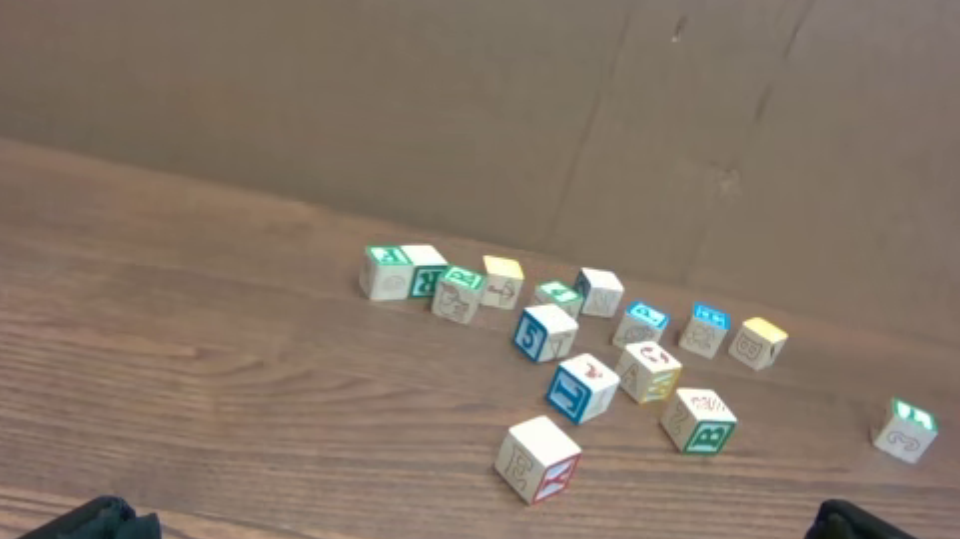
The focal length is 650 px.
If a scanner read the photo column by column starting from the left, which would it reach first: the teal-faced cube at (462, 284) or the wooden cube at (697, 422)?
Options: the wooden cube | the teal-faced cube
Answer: the teal-faced cube
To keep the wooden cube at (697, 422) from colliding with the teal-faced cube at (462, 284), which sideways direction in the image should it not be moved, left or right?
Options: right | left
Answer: left
